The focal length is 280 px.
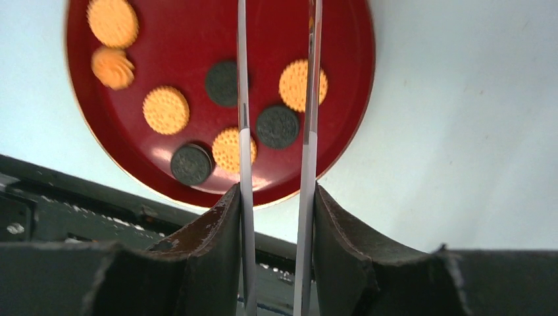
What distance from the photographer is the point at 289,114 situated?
0.283 meters

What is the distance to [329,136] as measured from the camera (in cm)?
29.7

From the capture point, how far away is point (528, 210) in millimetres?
306

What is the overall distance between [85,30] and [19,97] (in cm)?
12.4

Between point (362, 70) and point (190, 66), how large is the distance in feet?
0.568

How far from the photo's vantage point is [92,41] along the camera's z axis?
0.950 ft

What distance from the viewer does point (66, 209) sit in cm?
35.2

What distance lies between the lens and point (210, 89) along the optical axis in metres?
0.283

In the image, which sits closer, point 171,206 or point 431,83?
point 431,83

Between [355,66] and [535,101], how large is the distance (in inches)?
7.14

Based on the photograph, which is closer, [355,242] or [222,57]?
[355,242]

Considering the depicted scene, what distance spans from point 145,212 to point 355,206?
10.08 inches

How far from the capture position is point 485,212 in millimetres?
311

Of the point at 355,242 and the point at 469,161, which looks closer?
the point at 355,242

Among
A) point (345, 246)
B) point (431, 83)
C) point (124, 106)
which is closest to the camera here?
point (345, 246)

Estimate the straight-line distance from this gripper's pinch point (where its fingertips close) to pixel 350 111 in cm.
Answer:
16.9

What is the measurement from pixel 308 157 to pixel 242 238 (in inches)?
1.94

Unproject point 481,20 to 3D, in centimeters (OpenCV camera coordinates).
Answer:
(18.7, -12.9, 26.3)

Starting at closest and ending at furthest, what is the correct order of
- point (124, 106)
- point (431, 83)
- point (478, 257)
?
point (478, 257)
point (431, 83)
point (124, 106)

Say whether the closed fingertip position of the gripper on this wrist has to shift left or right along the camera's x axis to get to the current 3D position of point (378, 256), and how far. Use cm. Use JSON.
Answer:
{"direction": "right", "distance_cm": 2.3}

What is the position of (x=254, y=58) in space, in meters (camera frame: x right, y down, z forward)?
(-0.027, -0.100, 0.284)

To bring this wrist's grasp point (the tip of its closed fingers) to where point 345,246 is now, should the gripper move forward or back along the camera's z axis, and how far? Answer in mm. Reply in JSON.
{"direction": "back", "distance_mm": 77}

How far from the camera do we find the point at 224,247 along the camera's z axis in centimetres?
8.3

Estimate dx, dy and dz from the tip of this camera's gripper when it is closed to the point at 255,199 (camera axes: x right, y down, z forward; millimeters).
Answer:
(-27, 29, 160)

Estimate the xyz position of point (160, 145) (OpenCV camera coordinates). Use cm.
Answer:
(-13.5, -1.4, 31.6)

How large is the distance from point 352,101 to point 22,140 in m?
0.386

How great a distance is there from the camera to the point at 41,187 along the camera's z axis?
1.168 feet
